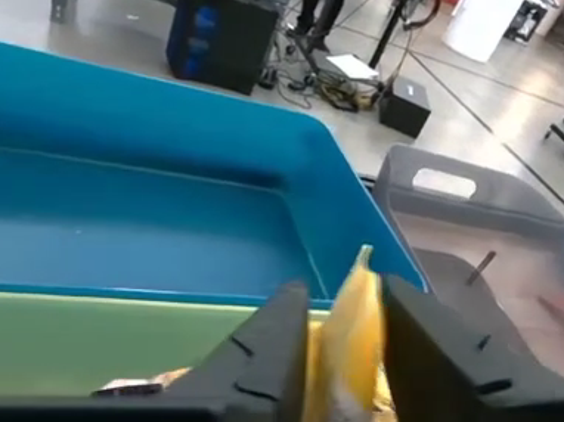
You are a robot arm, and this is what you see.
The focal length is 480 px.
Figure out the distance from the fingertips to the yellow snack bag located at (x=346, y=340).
approx 1.9 centimeters
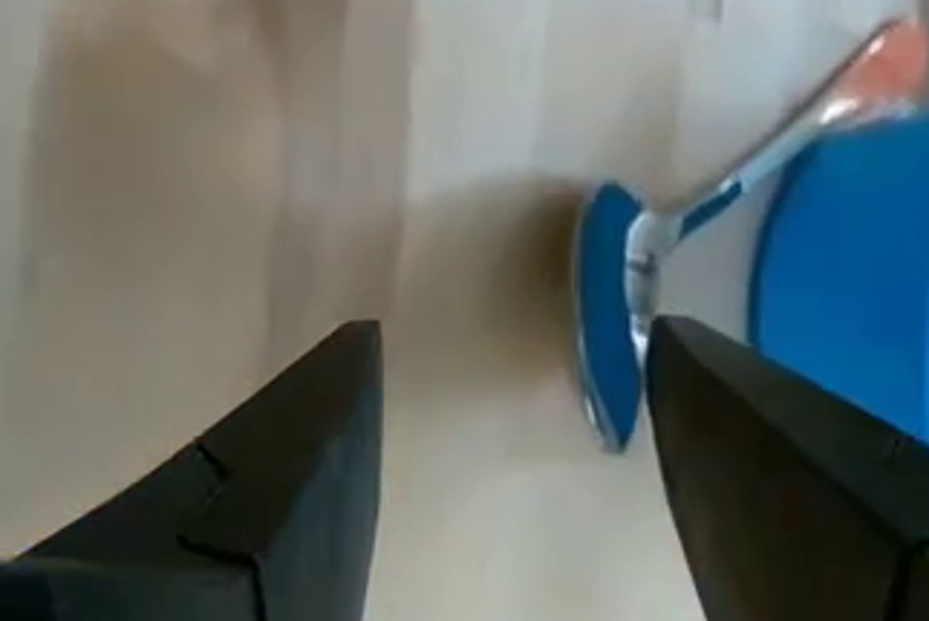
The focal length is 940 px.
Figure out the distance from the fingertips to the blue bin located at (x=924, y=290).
approx 11.5 centimeters
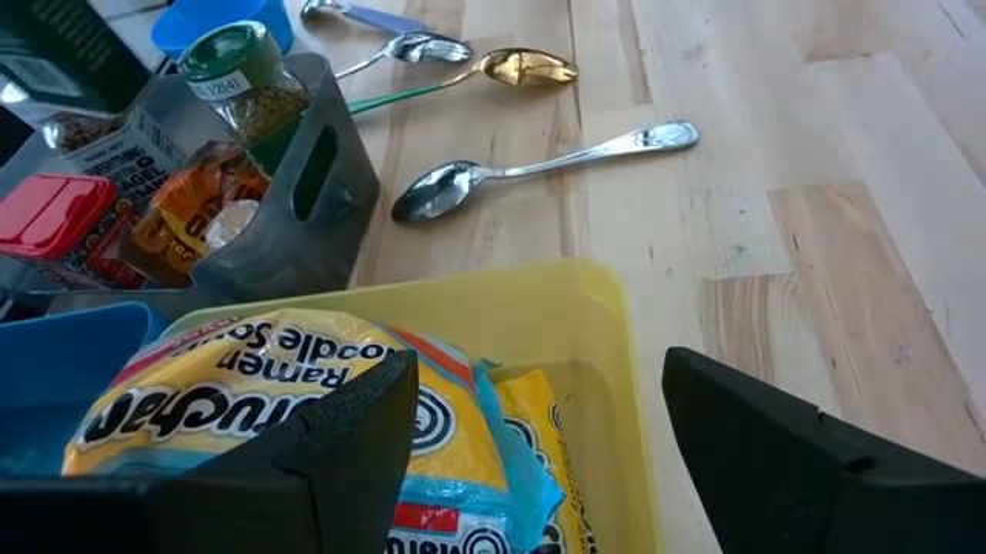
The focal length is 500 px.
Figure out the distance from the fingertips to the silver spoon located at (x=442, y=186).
approx 20.1 centimeters
